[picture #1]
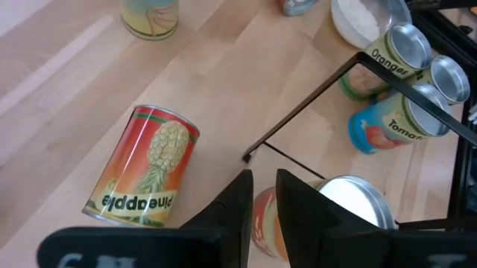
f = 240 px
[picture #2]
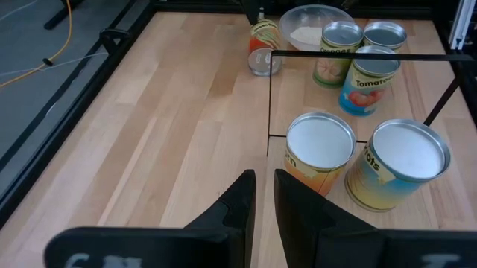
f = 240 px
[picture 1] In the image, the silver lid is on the right.
